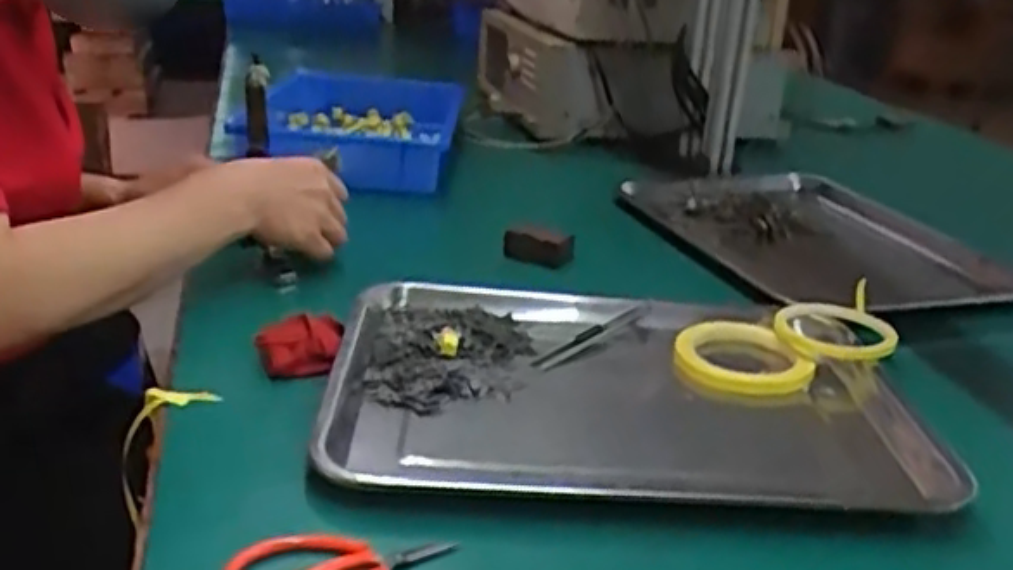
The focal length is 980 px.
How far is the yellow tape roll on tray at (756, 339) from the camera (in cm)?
76.6
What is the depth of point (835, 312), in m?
0.78
